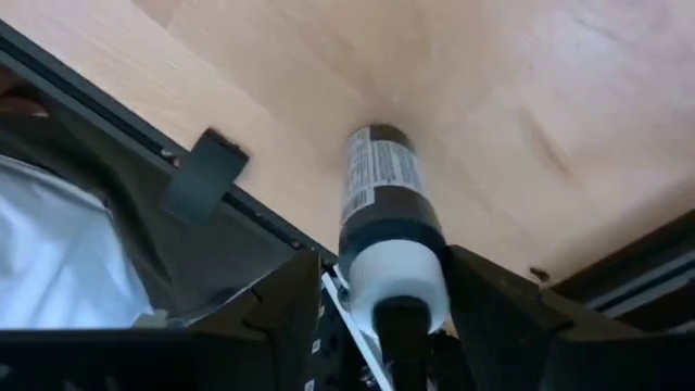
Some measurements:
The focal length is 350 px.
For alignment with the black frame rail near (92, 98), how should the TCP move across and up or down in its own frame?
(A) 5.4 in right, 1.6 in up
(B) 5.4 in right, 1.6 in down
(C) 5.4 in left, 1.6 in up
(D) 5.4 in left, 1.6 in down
(C)

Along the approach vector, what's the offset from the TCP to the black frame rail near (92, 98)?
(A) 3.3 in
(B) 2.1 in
(A)

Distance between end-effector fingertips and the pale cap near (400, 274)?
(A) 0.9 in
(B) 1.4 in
(A)

